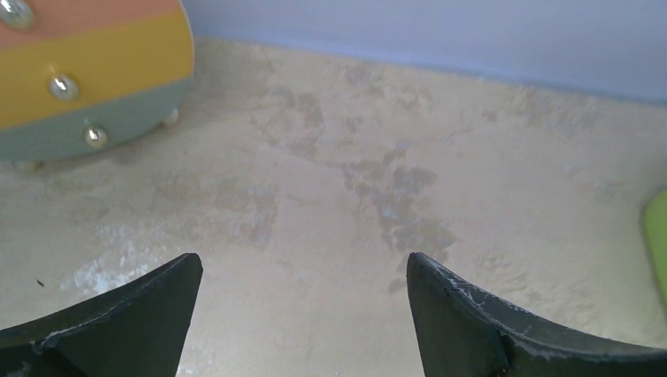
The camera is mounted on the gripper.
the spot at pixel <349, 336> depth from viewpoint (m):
0.410
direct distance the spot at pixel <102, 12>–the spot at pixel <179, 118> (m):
0.194
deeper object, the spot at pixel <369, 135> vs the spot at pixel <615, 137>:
spot at pixel <615, 137>
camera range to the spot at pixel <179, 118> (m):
0.472
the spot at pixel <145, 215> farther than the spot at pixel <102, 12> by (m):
0.132
